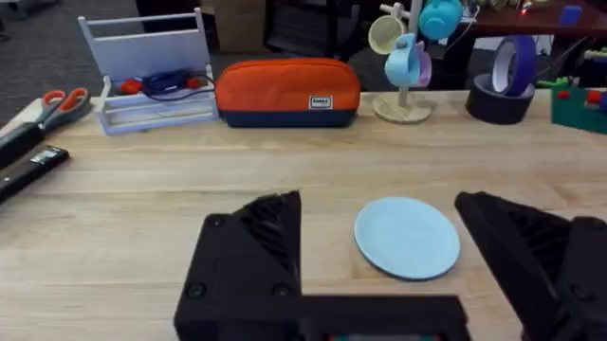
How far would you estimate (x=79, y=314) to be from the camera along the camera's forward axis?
0.331 meters

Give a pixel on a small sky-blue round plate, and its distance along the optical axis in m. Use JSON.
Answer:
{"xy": [408, 236], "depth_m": 0.389}

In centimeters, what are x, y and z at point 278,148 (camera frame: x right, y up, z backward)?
(-3.4, 3.9, -52.7)

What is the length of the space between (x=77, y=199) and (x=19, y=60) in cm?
369.1

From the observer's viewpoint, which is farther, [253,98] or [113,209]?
[253,98]

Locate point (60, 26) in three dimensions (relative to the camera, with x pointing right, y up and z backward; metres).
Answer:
(-2.676, 1.638, -3.840)

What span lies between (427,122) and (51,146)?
590 mm

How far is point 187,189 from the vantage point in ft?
1.507

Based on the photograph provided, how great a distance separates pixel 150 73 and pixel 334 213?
43.2 centimetres

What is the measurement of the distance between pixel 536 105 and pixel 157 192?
0.644 metres

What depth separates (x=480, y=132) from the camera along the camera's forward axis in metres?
0.553

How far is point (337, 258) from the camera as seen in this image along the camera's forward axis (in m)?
0.374

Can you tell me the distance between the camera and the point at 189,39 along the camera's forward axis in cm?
59.4

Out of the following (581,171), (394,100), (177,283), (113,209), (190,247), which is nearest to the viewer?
(177,283)

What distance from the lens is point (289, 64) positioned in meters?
0.526

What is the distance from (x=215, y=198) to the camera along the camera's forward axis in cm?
44.6

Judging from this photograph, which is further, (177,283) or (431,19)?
(431,19)

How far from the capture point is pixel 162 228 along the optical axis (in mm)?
408
